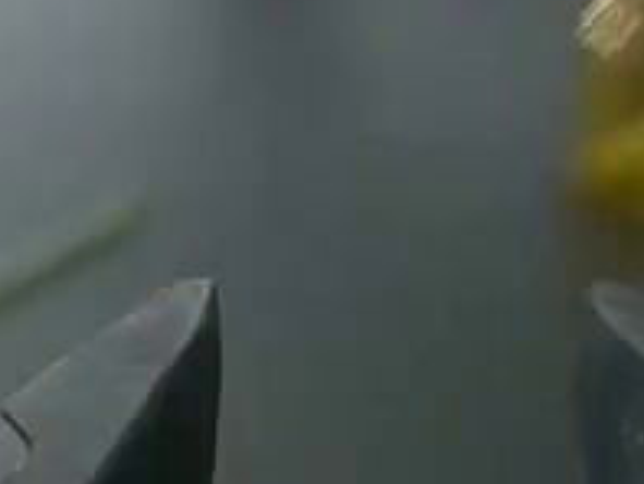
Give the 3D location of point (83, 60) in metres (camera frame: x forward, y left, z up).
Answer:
(0.503, 0.115, 0.087)

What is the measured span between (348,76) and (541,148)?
0.096 meters

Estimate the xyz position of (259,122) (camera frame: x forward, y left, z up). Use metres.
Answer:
(0.463, 0.027, 0.053)

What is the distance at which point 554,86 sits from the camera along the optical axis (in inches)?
18.87

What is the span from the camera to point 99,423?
73 millimetres

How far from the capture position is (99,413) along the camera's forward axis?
0.246ft

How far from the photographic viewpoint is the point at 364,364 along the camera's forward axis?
36.8cm

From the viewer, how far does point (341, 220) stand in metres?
0.420

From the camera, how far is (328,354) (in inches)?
14.66

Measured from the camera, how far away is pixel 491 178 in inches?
17.15

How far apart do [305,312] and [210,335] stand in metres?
0.292

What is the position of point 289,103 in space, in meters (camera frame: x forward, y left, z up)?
(0.475, 0.015, 0.063)

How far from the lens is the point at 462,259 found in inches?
15.84

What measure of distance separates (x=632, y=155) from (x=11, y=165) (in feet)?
0.835

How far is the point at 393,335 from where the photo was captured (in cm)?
37.8
